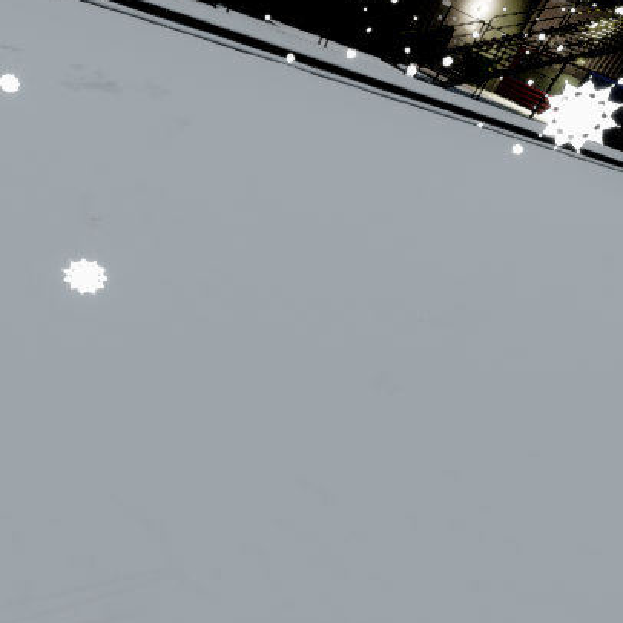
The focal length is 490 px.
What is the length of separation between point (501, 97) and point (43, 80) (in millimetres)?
27606

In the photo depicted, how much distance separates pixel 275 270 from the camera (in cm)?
293

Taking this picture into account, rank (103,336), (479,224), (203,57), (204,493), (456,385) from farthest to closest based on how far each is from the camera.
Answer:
1. (203,57)
2. (479,224)
3. (456,385)
4. (103,336)
5. (204,493)

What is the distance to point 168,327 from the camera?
7.12 feet

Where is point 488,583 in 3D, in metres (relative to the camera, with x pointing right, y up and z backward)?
(0.59, -0.92, -1.92)

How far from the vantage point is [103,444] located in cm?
161

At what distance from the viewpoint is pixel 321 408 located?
220cm

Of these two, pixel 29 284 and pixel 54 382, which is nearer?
pixel 54 382

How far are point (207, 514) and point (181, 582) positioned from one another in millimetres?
219

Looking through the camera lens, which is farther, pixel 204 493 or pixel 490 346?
pixel 490 346

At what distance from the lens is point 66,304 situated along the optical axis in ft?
6.49

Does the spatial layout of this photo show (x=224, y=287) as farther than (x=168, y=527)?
Yes

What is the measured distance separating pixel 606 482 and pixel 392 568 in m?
1.46

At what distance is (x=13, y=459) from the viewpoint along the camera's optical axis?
1.43m

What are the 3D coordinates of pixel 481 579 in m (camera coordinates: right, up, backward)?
(0.56, -0.90, -1.92)

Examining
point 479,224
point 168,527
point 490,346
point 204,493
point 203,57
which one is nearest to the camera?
point 168,527

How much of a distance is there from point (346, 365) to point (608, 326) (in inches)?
118

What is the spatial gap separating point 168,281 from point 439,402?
1.47 meters

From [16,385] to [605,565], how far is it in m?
2.34

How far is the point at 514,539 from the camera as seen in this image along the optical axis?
212 cm

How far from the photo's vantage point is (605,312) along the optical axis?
4.78m

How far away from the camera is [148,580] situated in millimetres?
1392

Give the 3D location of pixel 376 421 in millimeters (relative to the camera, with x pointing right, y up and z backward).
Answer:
(270, -468, -2314)
